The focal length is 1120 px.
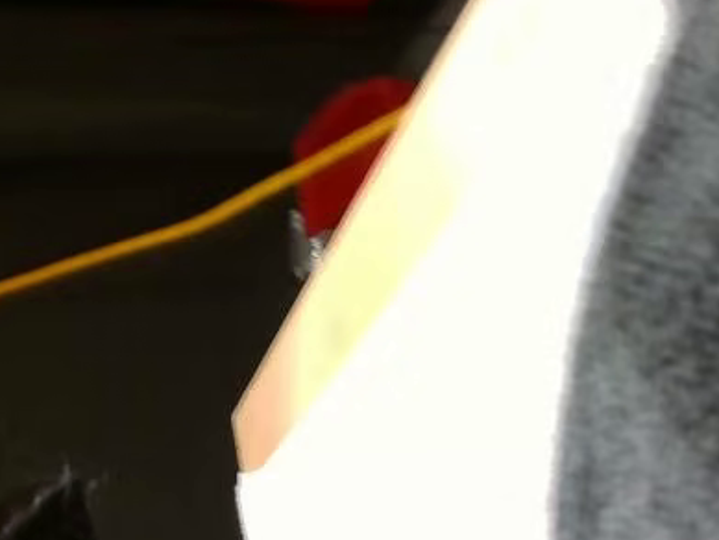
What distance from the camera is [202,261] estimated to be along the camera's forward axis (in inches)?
43.33

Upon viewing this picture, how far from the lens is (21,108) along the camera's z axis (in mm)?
1073

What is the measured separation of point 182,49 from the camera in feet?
3.616

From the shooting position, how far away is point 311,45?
1.132m

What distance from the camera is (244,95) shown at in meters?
1.117

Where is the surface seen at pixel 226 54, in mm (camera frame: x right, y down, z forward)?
(-128, -209, 1111)

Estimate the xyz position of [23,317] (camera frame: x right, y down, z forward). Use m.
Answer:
(-0.305, 0.043, 1.055)

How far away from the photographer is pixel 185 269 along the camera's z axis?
109.7 centimetres

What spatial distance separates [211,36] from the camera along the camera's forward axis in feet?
3.637

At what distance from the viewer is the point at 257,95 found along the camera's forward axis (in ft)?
3.678

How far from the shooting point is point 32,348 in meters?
1.049
